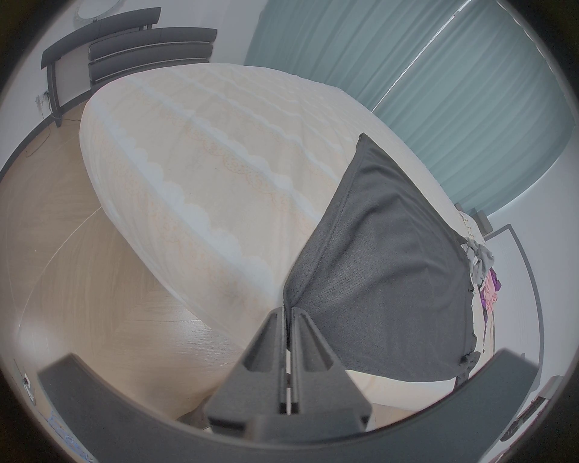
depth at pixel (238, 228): 108mm
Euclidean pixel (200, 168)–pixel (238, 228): 63mm
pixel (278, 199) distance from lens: 132mm
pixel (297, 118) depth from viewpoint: 232mm
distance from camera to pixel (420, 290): 161mm
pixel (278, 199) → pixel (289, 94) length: 343mm
